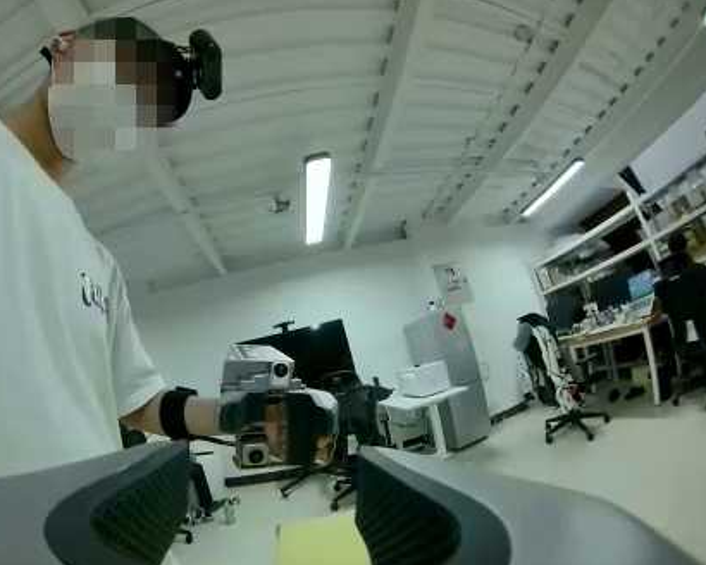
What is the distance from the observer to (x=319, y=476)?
2.389 metres

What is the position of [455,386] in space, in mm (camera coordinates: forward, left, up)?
(2688, -1136, -1065)

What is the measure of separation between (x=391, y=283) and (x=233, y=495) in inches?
126.30

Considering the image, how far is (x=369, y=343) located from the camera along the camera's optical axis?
319.1 centimetres

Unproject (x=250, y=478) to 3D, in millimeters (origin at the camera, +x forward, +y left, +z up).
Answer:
(2315, 1064, -2261)

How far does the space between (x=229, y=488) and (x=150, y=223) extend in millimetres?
3075

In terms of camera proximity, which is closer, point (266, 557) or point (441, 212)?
point (266, 557)

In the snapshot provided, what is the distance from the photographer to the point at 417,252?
3651 mm

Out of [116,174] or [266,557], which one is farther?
[116,174]

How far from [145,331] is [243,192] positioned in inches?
87.30

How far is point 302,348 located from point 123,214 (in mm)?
2301

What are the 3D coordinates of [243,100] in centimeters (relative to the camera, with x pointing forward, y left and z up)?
(150.3, 65.0, 126.2)

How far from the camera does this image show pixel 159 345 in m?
2.564

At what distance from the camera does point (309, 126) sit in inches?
75.16

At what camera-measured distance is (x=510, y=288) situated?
377.2cm

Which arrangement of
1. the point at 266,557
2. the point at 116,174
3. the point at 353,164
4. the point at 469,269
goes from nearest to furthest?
the point at 266,557
the point at 116,174
the point at 353,164
the point at 469,269

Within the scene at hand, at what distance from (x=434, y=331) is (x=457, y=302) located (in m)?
0.829

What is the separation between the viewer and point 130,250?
2.197m

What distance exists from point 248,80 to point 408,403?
2640 millimetres

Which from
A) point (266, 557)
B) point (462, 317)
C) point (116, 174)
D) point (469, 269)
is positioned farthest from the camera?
point (469, 269)

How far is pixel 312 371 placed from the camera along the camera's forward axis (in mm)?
2621

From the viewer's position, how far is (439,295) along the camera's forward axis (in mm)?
3483
